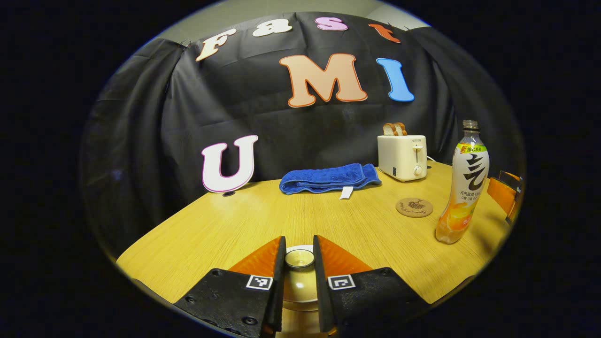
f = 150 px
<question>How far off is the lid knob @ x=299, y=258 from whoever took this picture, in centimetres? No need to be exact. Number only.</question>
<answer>10</answer>
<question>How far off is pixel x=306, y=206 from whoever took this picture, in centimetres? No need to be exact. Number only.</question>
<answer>38</answer>
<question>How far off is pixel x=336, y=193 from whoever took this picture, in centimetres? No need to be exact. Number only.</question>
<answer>44</answer>
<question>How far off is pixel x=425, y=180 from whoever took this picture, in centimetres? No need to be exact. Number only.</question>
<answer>41</answer>
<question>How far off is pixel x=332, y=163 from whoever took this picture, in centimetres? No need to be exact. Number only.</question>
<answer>71</answer>
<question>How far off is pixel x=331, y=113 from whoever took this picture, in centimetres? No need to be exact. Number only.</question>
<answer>62</answer>
